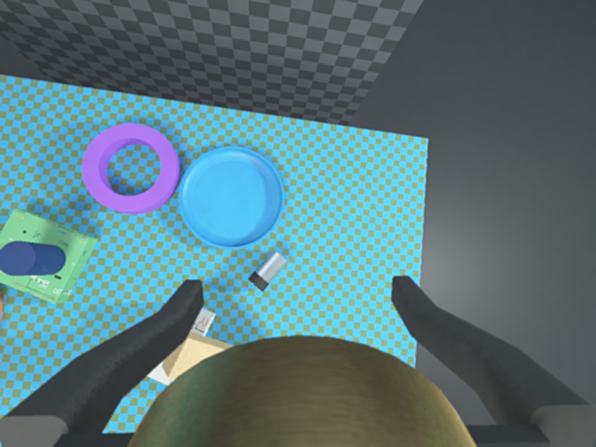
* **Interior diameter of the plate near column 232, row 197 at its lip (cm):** 13.2 cm
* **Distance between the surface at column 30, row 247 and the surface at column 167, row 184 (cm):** 15.7 cm
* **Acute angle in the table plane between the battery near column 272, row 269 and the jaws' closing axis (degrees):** 48 degrees
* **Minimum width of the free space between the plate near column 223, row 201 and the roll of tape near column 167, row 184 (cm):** 0.6 cm
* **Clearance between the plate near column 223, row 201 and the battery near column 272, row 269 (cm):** 1.9 cm
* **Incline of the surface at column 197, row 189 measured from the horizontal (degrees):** 1 degree
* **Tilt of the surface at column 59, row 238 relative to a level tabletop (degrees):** 0 degrees
